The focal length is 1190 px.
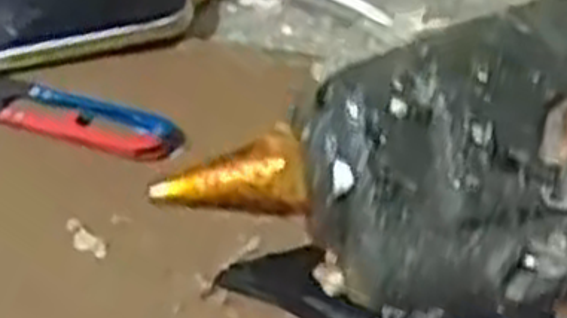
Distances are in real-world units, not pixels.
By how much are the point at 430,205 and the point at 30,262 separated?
30.5cm

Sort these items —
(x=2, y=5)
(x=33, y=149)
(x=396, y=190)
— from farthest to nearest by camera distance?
(x=2, y=5), (x=33, y=149), (x=396, y=190)

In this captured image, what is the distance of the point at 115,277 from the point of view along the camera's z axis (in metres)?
0.441

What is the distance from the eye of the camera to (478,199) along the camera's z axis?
174 millimetres

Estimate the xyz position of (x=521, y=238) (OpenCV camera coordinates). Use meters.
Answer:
(0.035, 0.012, 0.176)

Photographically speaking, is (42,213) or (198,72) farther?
(198,72)

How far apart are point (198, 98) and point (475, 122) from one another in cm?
35.3

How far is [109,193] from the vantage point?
47.2 centimetres

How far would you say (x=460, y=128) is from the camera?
0.175 metres

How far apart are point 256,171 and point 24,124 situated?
1.125 ft

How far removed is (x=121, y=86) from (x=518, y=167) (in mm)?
368

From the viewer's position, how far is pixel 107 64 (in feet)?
1.737

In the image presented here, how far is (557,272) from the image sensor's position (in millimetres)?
176

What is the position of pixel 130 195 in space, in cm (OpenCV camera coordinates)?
(-6.0, 1.4, 46.9)

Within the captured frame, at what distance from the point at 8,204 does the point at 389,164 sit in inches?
12.96

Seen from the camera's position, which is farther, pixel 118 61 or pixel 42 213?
pixel 118 61

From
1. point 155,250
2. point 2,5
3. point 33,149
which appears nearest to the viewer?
point 155,250

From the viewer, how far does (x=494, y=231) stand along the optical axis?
0.176 metres

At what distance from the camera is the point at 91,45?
53.4 cm

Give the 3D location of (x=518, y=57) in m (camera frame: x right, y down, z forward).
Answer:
(0.035, -0.015, 0.177)

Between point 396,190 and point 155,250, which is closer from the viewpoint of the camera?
point 396,190

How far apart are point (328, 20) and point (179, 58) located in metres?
0.071

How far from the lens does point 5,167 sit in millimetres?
494
